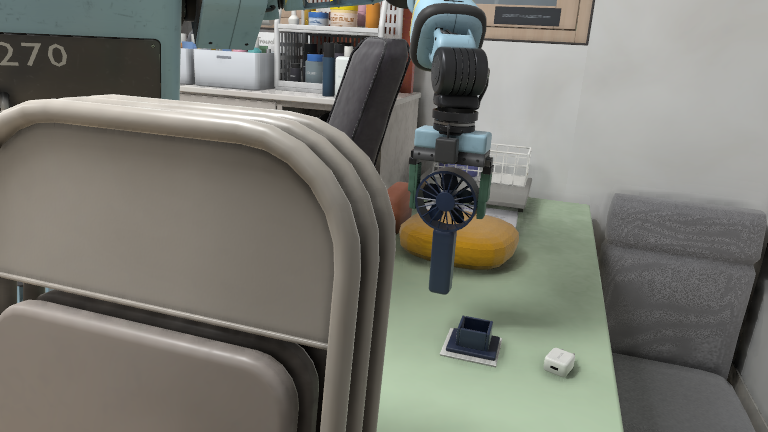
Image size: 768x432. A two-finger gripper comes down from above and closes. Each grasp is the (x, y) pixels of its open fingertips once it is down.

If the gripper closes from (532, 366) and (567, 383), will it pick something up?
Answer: No

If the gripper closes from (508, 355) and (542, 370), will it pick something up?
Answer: No

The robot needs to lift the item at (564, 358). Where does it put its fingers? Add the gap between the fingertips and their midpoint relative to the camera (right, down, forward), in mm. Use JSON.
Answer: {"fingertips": [[541, 360], [577, 373]], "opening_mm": 57, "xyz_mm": [272, 235, 850]}

